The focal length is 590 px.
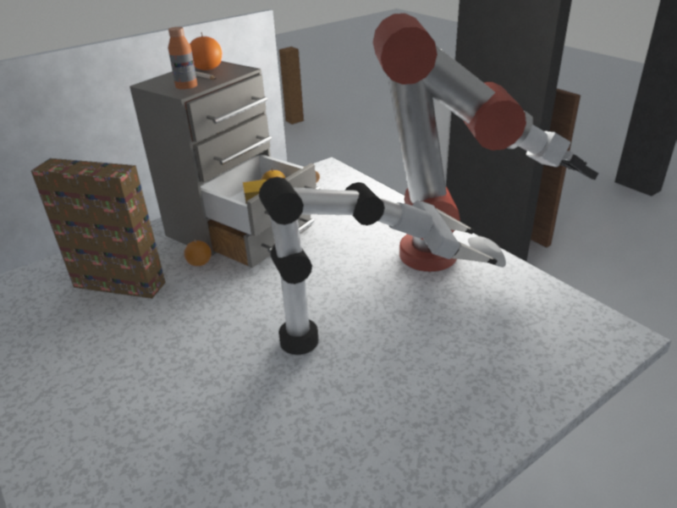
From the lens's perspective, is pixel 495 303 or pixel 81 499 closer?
pixel 81 499

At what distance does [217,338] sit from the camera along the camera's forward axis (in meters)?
1.130

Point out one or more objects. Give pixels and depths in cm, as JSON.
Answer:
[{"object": "box", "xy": [101, 225], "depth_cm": 115.8}, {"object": "bottle", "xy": [181, 59], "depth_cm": 117.7}, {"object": "bowl", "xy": [487, 249], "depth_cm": 114.8}]

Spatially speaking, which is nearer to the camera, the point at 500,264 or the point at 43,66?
the point at 500,264

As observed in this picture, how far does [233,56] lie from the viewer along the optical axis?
1.769m

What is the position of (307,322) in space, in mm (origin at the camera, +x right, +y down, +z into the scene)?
(-56, 124, 1071)

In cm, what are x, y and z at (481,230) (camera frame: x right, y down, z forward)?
(62.6, -10.2, 255.9)

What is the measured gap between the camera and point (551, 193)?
2.590 m

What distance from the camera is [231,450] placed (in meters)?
0.913

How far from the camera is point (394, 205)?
1035 mm

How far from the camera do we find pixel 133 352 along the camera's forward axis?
3.628 ft

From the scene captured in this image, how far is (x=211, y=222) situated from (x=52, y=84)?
0.572 m

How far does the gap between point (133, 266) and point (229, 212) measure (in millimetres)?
226

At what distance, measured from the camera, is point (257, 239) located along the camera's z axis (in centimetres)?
128.9

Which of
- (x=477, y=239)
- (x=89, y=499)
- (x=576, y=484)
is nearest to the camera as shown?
(x=89, y=499)

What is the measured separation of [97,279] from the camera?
1.249 metres

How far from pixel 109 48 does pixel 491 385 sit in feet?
4.195

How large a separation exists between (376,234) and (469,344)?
41.8 cm
